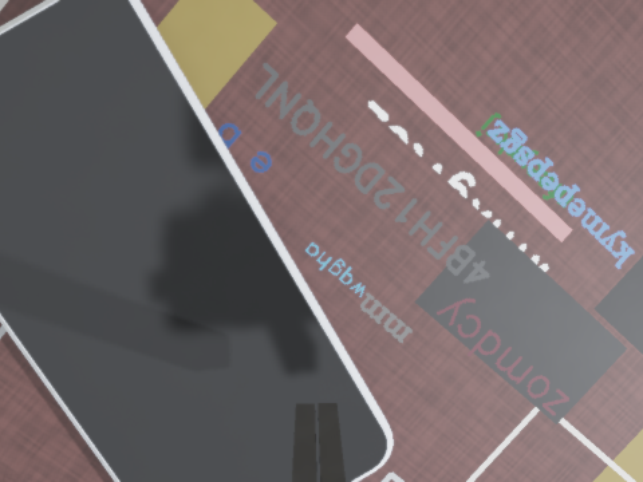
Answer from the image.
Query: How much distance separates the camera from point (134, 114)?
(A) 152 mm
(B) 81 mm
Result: (A)
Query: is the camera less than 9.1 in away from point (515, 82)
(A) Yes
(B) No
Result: (A)
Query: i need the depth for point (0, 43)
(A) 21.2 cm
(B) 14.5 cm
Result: (B)
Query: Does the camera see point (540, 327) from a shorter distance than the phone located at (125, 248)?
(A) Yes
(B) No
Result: (B)
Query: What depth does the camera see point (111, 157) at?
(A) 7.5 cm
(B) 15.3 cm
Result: (B)
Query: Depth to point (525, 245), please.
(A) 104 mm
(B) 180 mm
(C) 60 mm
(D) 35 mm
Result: (B)
